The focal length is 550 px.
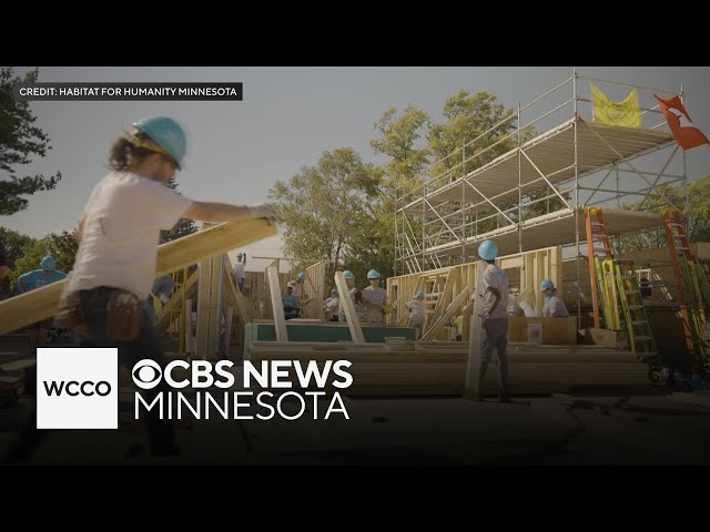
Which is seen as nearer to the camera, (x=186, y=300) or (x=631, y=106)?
(x=186, y=300)

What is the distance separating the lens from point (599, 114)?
1100 cm

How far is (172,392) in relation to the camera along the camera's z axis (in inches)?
97.8

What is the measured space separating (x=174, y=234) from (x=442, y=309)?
823 centimetres

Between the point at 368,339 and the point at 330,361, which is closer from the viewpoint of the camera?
the point at 330,361

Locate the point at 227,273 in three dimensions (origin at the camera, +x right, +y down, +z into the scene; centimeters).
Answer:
(-198, 11, 861)

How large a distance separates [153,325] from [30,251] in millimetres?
5908

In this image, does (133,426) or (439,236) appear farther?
(439,236)

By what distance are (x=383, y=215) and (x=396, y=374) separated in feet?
53.6

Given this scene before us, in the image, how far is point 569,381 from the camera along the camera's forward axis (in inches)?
247

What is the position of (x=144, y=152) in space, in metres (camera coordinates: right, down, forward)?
(-0.89, -0.48, 2.34)

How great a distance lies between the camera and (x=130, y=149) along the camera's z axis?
7.72 feet

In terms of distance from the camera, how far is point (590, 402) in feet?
19.1

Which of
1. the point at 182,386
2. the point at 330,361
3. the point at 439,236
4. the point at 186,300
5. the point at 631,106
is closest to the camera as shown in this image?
the point at 182,386

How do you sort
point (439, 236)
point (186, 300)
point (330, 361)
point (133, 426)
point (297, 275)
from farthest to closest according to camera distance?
point (439, 236) > point (297, 275) > point (186, 300) > point (330, 361) > point (133, 426)

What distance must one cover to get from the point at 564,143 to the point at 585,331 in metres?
5.32

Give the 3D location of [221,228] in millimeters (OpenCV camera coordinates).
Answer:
(-616, -171, 2543)

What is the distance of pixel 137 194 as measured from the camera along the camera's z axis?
2.21 m

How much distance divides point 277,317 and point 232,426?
3373 millimetres

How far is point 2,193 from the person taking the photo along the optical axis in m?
4.07

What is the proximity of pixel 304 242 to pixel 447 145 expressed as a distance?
10040 mm

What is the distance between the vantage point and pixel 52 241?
17.9 feet

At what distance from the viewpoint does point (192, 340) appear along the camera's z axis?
857 cm
